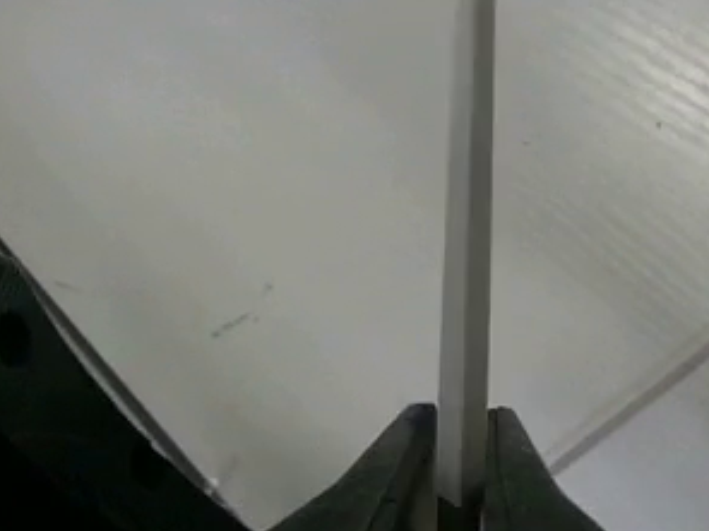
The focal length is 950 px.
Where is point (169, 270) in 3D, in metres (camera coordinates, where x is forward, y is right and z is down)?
(0.452, -0.084, 0.003)

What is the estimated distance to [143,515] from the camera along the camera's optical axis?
5.79 inches

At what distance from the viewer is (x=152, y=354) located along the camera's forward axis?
0.455 metres

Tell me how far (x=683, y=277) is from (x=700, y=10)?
0.088 metres

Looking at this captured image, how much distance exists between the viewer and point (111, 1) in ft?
1.617

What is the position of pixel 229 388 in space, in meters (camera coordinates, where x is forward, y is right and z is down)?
(0.421, -0.053, 0.054)

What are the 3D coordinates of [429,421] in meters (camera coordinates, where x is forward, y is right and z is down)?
(0.134, 0.011, 0.022)

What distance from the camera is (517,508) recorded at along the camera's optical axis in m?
0.096

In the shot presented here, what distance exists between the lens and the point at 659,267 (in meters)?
0.303

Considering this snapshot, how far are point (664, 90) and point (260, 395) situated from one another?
0.209 meters

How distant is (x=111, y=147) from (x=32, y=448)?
369 millimetres

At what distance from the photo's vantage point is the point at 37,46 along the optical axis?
0.529 m

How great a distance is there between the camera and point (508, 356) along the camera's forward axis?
1.102 ft

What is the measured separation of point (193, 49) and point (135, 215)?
0.083 m

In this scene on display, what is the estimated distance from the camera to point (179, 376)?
17.40 inches

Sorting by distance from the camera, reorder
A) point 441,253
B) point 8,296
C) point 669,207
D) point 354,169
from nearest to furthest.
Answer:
1. point 8,296
2. point 669,207
3. point 441,253
4. point 354,169

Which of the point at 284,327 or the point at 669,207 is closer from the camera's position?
the point at 669,207

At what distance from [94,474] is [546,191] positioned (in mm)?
224

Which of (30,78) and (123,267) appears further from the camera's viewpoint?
(30,78)

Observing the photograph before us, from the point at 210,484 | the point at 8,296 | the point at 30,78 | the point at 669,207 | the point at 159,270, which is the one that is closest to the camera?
the point at 8,296

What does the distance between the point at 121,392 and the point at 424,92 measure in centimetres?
21.2

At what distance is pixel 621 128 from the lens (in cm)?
31.6

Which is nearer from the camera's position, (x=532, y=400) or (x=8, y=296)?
(x=8, y=296)
